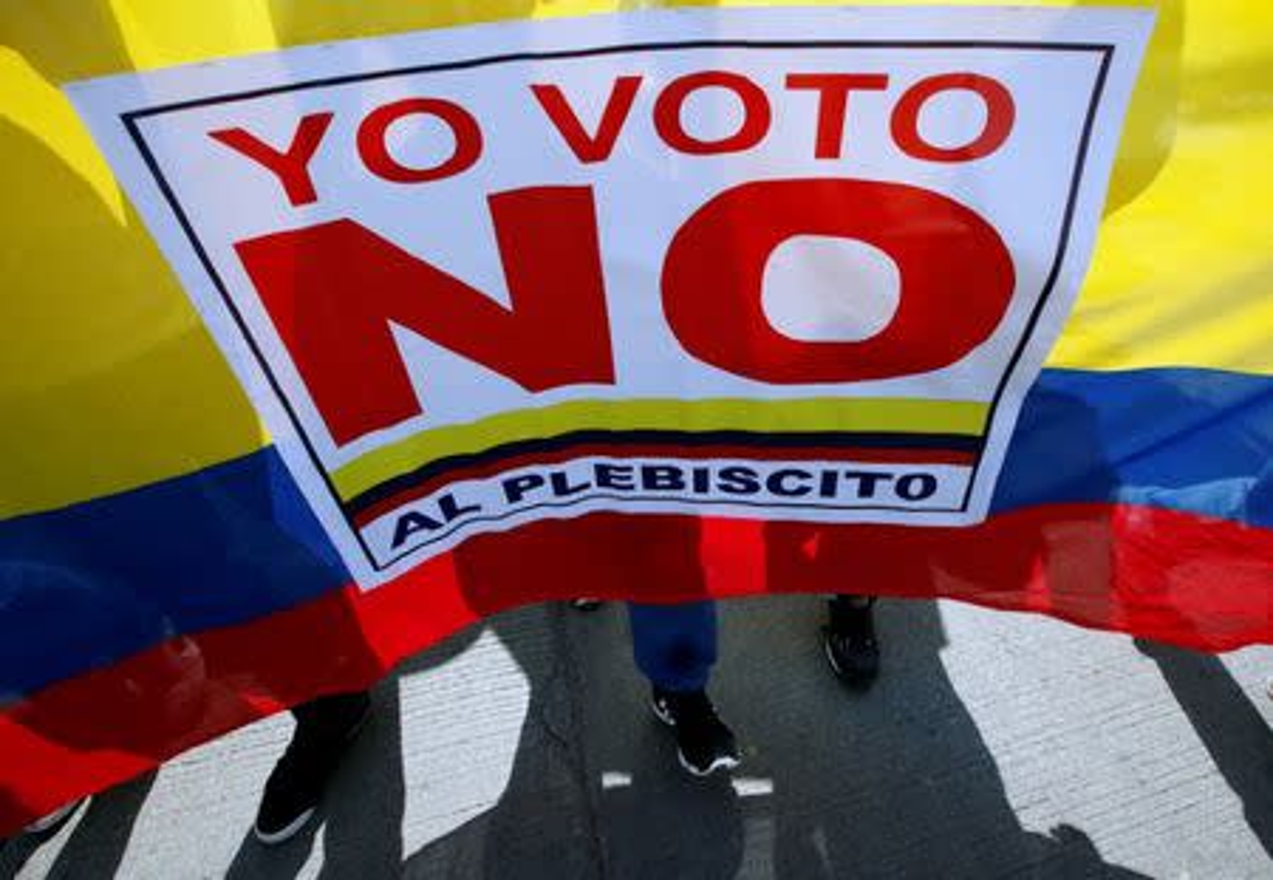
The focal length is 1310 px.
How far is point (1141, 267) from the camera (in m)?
1.218
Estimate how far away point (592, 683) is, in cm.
217.0
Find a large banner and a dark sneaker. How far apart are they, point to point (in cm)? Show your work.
Large banner: pixel (640, 256), depth ≈ 124.8 cm
Dark sneaker: pixel (309, 762), depth ≈ 200.9 cm
Offset across the image ≈ 83.8 cm
Depth offset = 200.9 − 124.8 = 76.1 cm
Total distance = √(offset across the image² + depth offset²) = √(83.8² + 76.1²) = 113.2 cm
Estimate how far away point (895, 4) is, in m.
1.087
